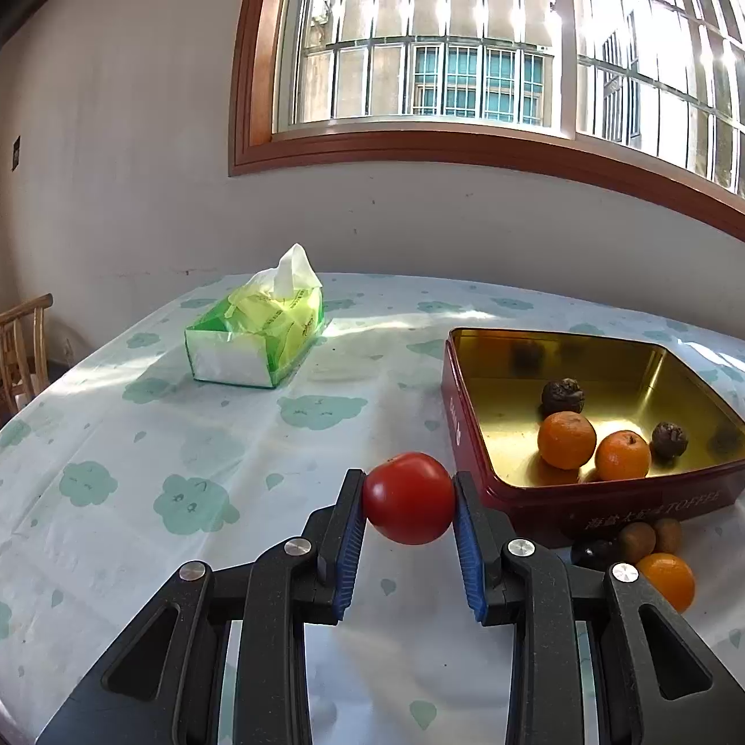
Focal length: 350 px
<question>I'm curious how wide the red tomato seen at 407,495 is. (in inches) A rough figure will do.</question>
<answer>About 1 inch.</answer>
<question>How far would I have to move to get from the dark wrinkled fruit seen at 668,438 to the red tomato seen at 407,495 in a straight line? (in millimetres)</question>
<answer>About 240 millimetres.</answer>
